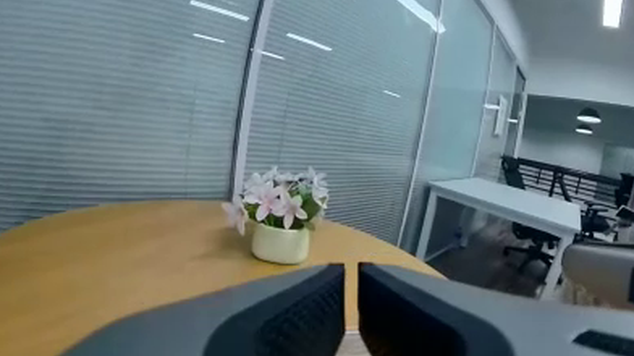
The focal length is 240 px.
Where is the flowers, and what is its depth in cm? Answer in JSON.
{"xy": [277, 201], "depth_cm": 44.7}
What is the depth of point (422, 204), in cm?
169.6
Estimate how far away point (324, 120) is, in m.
1.012
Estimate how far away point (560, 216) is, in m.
1.177
